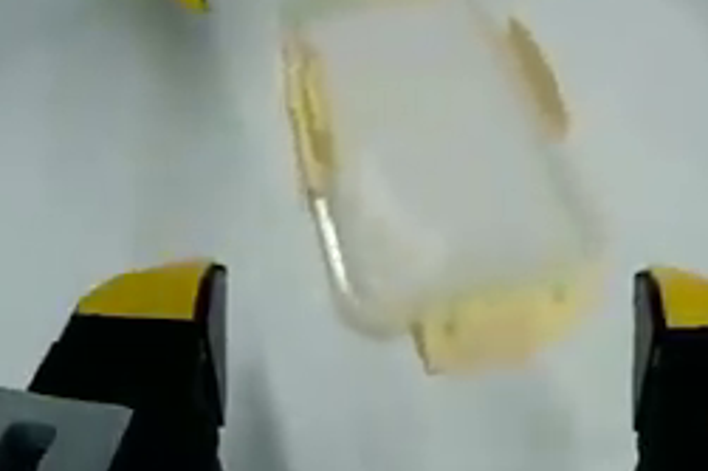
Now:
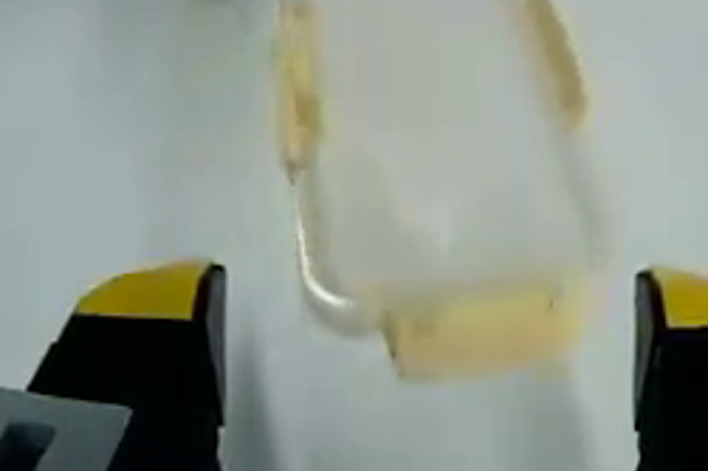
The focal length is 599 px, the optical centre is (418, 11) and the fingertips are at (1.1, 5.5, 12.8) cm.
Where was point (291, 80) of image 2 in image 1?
[305, 118]
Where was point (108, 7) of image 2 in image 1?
[96, 66]
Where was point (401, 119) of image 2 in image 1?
[402, 147]
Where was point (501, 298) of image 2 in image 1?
[513, 295]
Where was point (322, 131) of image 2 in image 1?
[337, 161]
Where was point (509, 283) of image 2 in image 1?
[516, 282]
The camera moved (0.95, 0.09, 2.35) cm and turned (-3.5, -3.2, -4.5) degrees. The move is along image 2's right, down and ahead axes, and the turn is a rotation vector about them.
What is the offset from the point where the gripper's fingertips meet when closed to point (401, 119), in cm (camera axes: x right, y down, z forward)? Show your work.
Same point in image 1: (402, 147)
Lens distortion: small
Corrected for the turn = (402, 147) rotated by (3.5, 3.2, 4.5) degrees = (426, 109)
Parallax in x = 426 - 401 = 25 px
Pixels from centre = 426 - 418 = 8 px
Depth = (focal length * move right - pixels from centre * move ahead) / parallax = (599 * 0.95 - 8 * 2.35) / 25 = (569.05 - 18.8) / 25 = 550.25 / 25 = 22.0 cm
Right of the camera = (x - centre x) * depth / focal length = (401 - 418) * 22.0 / 599 = -0.6 cm
Down from the camera = (y - centre y) * depth / focal length = (119 - 11) * 22.0 / 599 = 4.0 cm
From the fingertips = (right, down, depth) - fingertips = (-0.6, 4.0, 22.0) - (1.1, 5.5, 12.8) = (-1.7, -1.5, 9.2) cm
Would the fingertips close on that exact spot? no
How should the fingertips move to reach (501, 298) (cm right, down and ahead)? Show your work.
Same point in image 1: (513, 295)
Lens distortion: too large to triangulate
Depth by eye: about 17.8 cm
Right of the camera: about 2.7 cm
Down from the camera: about 9.3 cm
From the fingertips = (right, down, depth) - fingertips = (2.7, 9.3, 17.8) - (1.1, 5.5, 12.8) = (1.6, 3.8, 5.0) cm
Would the fingertips close on that exact spot? no
